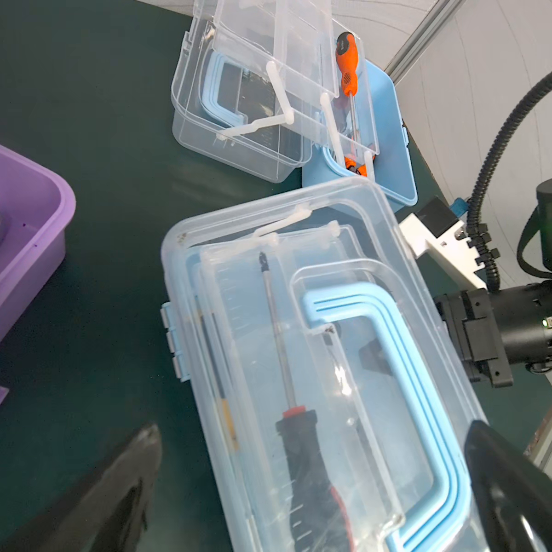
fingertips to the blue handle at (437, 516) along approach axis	27 mm
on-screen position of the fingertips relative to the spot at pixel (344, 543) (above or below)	above
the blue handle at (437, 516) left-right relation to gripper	right
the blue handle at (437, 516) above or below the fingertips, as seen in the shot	below
